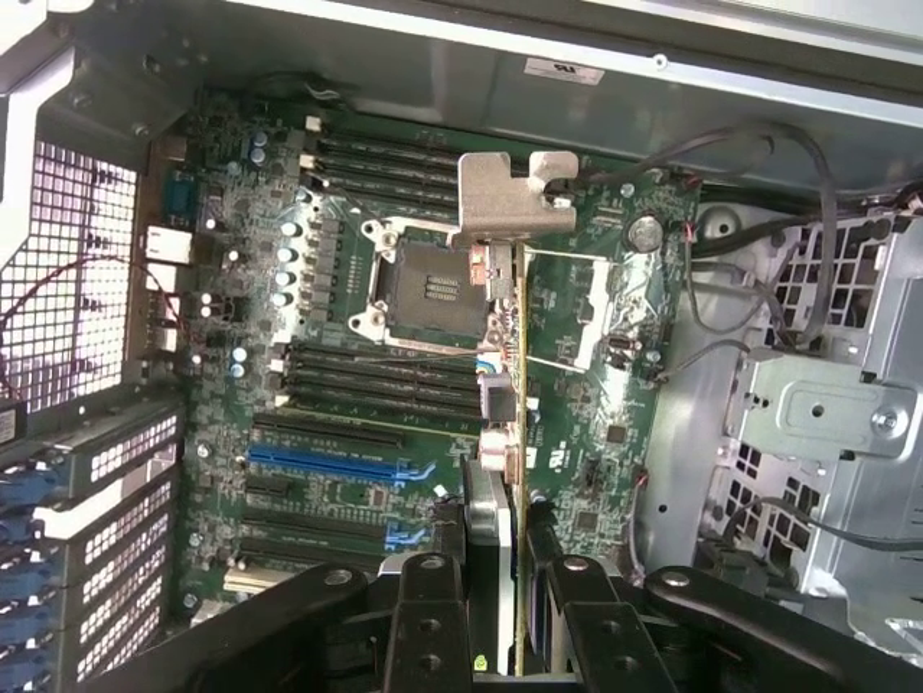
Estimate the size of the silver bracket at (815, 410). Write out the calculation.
Real span ≈ 8.8 cm
Endpoints: (736, 396), (910, 427)
Span in pixels = sqrt((910 - 736)^2 + (427 - 396)^2) = 177 px
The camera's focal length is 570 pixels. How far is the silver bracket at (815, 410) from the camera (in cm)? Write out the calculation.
Distance = focal length * real span / span in pixels = 570 * 8.8 / 177 = 28.3 cm
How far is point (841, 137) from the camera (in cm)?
23.2
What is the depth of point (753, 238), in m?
0.355
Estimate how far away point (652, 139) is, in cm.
28.5
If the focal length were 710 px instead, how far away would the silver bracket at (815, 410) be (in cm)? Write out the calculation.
Distance = focal length * real span / span in pixels = 710 * 8.8 / 177 = 35.3 cm
